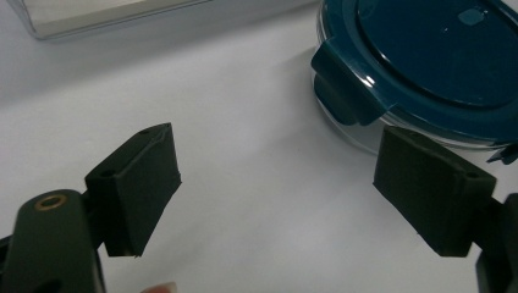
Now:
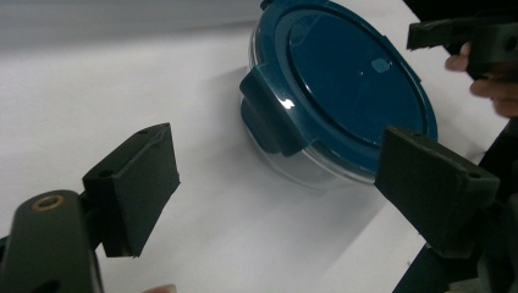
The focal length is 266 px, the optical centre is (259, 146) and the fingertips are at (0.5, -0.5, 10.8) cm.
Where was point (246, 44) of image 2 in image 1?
[313, 24]
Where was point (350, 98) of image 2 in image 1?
[432, 59]
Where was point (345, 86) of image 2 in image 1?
[426, 46]
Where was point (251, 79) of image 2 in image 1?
[321, 55]
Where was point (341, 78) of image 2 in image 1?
[421, 39]
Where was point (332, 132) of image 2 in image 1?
[415, 96]
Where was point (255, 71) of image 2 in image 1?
[325, 45]
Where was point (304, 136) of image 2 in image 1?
[382, 102]
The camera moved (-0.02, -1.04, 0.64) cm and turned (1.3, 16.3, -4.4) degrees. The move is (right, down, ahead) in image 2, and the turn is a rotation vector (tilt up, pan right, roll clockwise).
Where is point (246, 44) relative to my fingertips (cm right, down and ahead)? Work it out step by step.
Same point in image 1: (313, 24)
Lens distortion: small
With the camera's turn undone = (313, 24) rotated by (-1.3, -16.3, 4.4) degrees = (245, 35)
Parallax in y = 35 - 44 = -9 px, too small to triangulate
Estimated depth: about 25.2 cm
Right of the camera = (x - centre x) * depth / focal length = (246 - 259) * 25.2 / 266 = -1.2 cm
Down from the camera = (y - centre y) * depth / focal length = (44 - 146) * 25.2 / 266 = -9.7 cm
From the fingertips = (right, down, depth) - fingertips = (-1.2, -9.7, 25.2) - (0.5, -0.5, 10.8) = (-1.7, -9.2, 14.4) cm
Is that point where the fingertips would close? no
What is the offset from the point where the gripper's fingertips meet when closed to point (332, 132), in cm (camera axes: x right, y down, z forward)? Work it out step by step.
Same point in image 1: (415, 96)
Lens distortion: small
With the camera's turn undone = (415, 96) rotated by (-1.3, -16.3, 4.4) degrees = (328, 115)
Parallax in y = 115 - 132 = -17 px
Pixels from centre = 115 - 146 = -31 px
Depth = (focal length * move down - pixels from centre * move ahead) / parallax = (266 * (-1.04) - (-31) * 0.64) / (-17) = (-276.64 - (-19.84)) / (-17) = -256.8 / (-17) = 15.1 cm
Right of the camera = (x - centre x) * depth / focal length = (332 - 259) * 15.1 / 266 = 4.1 cm
Down from the camera = (y - centre y) * depth / focal length = (132 - 146) * 15.1 / 266 = -0.8 cm
From the fingertips = (right, down, depth) - fingertips = (4.1, -0.8, 15.1) - (0.5, -0.5, 10.8) = (3.6, -0.3, 4.3) cm
Is that point where the fingertips would close? no
